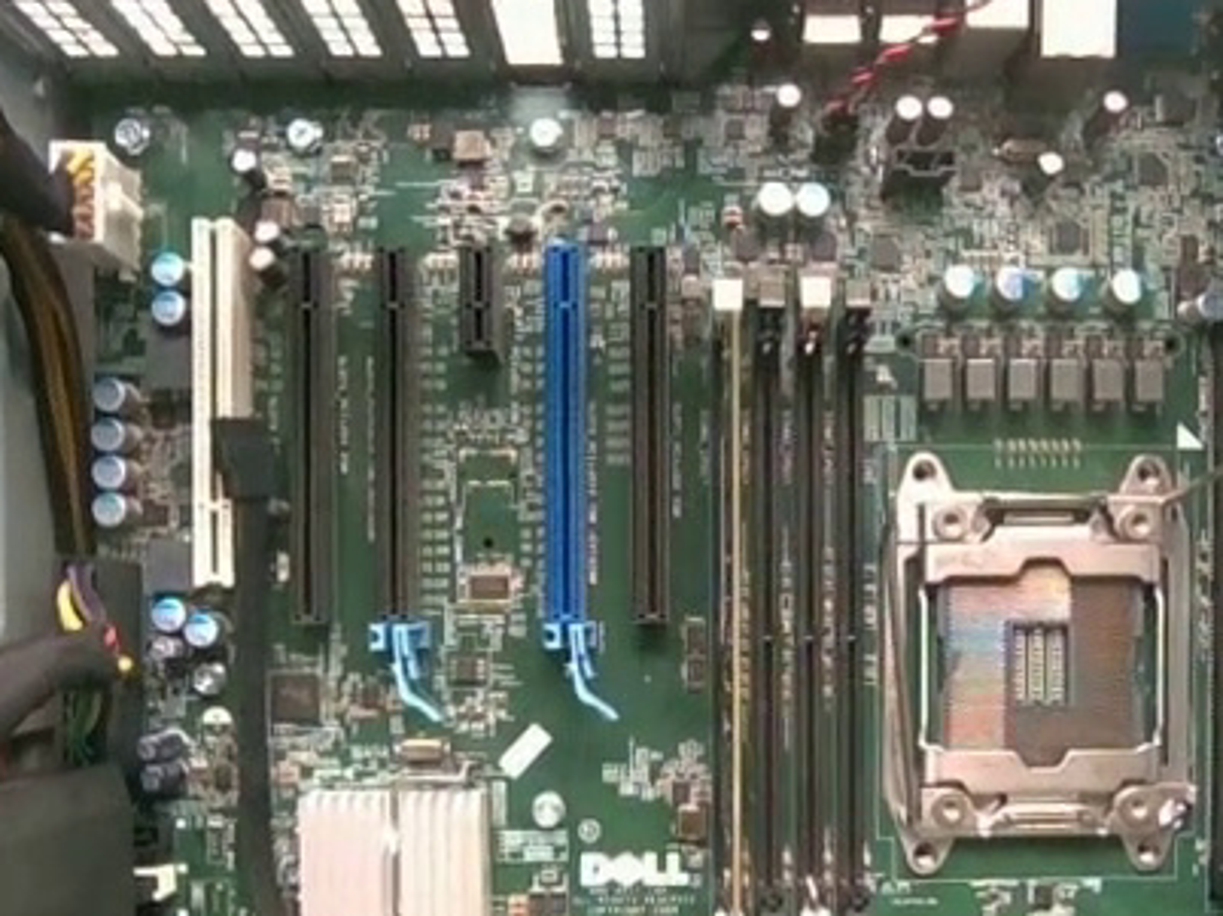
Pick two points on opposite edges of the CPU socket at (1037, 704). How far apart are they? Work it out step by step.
Real size ≈ 8.4 cm
Opposite edges: (1035, 496), (1039, 836)
Size in pixels = √((1039 - 1035)² + (836 - 496)²) = 340 px
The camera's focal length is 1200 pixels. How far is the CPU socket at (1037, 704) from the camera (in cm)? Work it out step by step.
Depth = focal length × real size / size in pixels = 1200 × 8.4 / 340 = 29.6 cm
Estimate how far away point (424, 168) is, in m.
0.293
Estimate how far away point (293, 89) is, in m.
0.292
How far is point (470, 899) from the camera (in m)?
0.287
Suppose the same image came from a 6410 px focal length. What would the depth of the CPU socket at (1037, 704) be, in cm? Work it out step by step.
Depth = focal length × real size / size in pixels = 6410 × 8.4 / 340 = 158.4 cm
